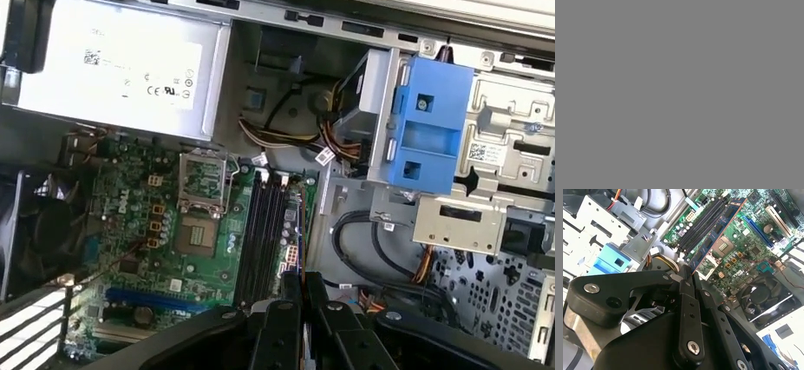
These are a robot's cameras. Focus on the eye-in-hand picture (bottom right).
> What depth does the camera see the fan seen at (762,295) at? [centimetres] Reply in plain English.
In camera coordinates, the fan seen at (762,295) has a depth of 30.2 cm.
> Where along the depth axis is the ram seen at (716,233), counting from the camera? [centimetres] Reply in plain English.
Seen from the camera, the ram seen at (716,233) lies at a depth of 15.3 cm.
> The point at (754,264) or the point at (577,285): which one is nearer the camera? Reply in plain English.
The nearer to the camera, of the point at (754,264) and the point at (577,285), is the point at (577,285).
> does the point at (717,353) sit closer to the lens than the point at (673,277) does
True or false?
True.
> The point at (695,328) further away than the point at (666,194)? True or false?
False.
